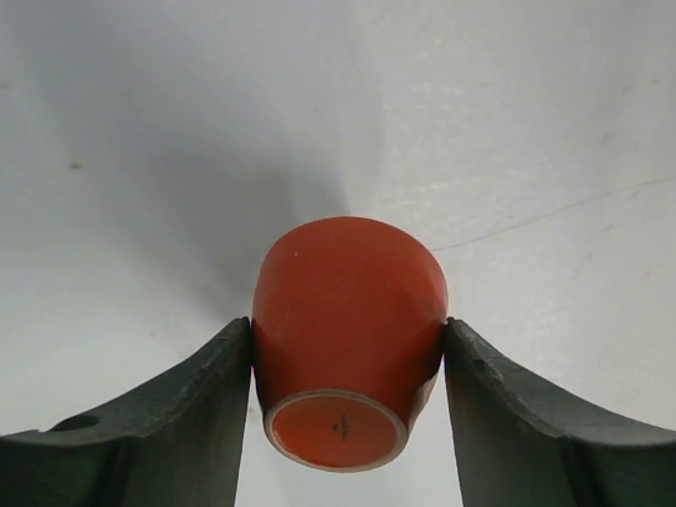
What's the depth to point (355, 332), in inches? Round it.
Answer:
5 inches from the camera.
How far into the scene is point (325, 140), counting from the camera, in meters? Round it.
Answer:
0.17 meters.
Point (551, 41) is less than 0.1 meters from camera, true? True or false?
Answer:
false
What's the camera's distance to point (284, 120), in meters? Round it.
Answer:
Estimated at 0.16 meters.
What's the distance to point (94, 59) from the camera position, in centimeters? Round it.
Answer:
The camera is 14 centimeters from point (94, 59).
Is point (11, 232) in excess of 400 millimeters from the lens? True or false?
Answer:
false
